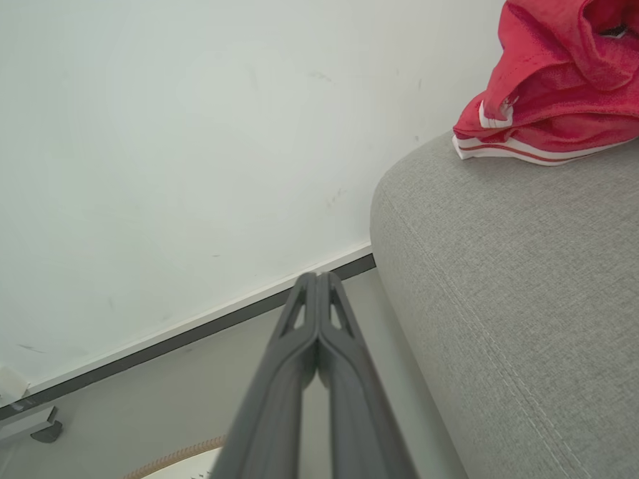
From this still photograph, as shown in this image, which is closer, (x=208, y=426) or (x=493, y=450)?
(x=493, y=450)

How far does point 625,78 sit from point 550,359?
0.605 ft

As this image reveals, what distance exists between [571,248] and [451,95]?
517mm

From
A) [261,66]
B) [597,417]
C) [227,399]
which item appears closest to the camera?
[597,417]

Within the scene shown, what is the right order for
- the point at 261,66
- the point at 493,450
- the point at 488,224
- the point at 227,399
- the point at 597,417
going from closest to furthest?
1. the point at 597,417
2. the point at 493,450
3. the point at 488,224
4. the point at 261,66
5. the point at 227,399

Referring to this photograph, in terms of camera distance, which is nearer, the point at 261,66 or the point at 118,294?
the point at 261,66

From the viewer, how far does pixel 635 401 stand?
151mm

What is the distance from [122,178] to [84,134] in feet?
0.31

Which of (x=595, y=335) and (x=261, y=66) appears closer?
(x=595, y=335)

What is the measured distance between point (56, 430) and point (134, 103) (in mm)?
790

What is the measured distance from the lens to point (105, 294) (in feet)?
2.59

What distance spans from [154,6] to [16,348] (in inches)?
34.06

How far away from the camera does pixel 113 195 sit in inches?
26.75

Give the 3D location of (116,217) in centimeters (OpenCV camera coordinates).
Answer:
(-41.1, -4.4, 70.3)

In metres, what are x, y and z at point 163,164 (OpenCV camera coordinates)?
(-0.293, -0.141, 0.661)

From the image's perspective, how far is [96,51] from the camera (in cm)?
56.3

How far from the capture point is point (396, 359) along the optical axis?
24.37 inches

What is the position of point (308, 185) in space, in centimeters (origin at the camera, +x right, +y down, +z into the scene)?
(-2.5, -10.8, 71.2)

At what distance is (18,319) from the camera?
2.616 ft

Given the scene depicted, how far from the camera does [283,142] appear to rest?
0.67 meters

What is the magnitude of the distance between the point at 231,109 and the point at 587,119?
0.54 meters

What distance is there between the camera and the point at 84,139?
626 millimetres

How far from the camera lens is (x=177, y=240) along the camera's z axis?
742 mm
